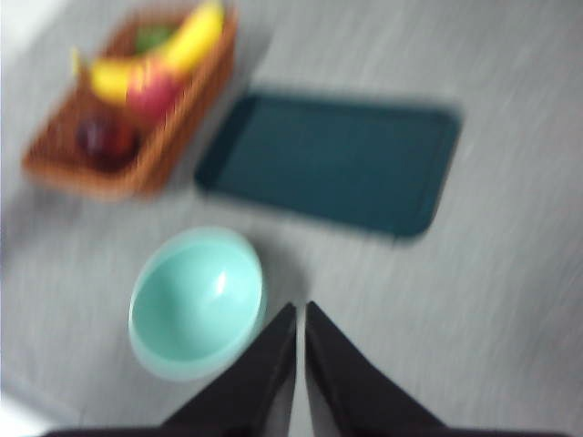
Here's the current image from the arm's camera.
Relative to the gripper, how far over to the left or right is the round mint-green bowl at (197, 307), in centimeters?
9.8 to the left
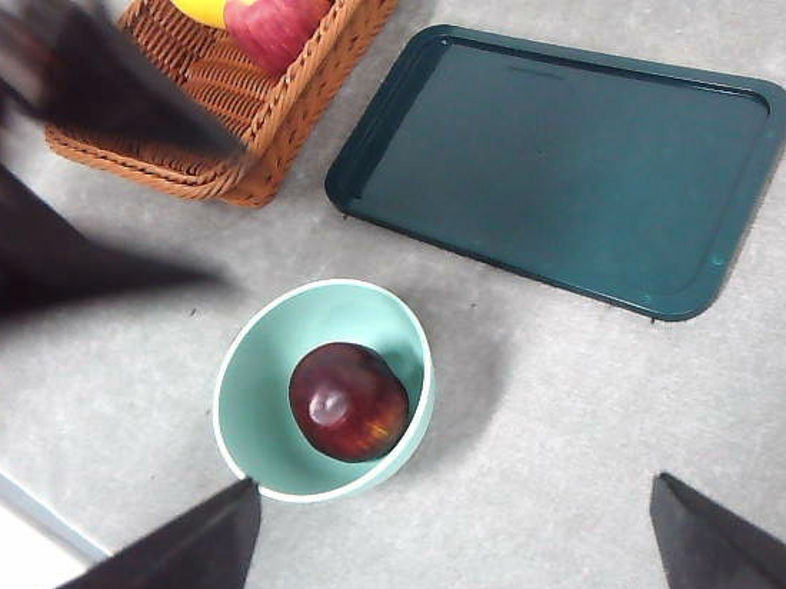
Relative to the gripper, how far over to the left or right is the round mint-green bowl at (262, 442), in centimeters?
10.9 to the left
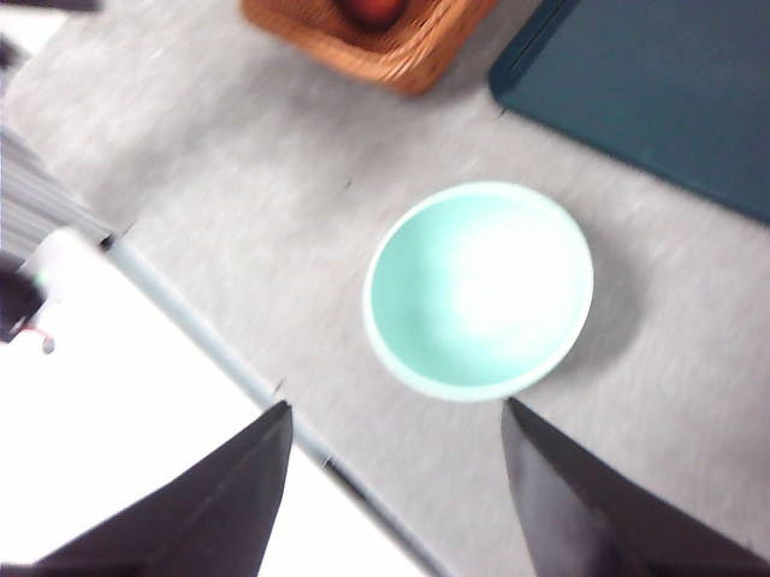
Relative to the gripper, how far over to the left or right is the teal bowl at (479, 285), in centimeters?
5.3 to the right
